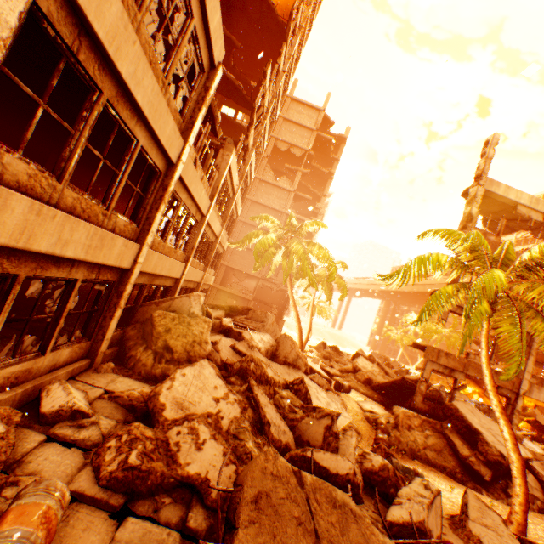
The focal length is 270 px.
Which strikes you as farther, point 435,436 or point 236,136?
point 236,136

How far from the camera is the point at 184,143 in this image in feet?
24.1

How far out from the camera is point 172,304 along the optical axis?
28.9 ft

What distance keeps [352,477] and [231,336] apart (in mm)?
6945

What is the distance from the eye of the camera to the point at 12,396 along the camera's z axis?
4508mm

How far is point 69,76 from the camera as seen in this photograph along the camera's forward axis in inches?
211

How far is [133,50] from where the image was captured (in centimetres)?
432

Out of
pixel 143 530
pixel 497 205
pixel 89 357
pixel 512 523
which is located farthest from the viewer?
pixel 497 205

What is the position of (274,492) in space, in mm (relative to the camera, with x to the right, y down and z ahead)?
(26, 2732, 3369)

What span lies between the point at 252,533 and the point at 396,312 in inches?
3119

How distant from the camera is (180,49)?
19.1 feet

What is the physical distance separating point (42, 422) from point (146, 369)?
9.42 ft

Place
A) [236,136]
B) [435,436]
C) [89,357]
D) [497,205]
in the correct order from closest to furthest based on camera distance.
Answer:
[89,357] → [435,436] → [497,205] → [236,136]

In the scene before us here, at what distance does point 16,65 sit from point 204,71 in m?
4.01

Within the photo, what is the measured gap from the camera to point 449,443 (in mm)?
11008

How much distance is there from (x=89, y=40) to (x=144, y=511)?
21.3 feet

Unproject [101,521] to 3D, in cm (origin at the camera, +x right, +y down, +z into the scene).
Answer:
(-217, 318, 347)

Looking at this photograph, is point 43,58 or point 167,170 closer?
point 43,58

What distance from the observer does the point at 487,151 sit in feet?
46.5

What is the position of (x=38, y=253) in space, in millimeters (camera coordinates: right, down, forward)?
(-3538, -277, 4125)

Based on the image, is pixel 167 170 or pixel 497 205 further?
pixel 497 205

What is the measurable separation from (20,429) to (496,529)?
9314mm

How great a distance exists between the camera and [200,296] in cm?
898
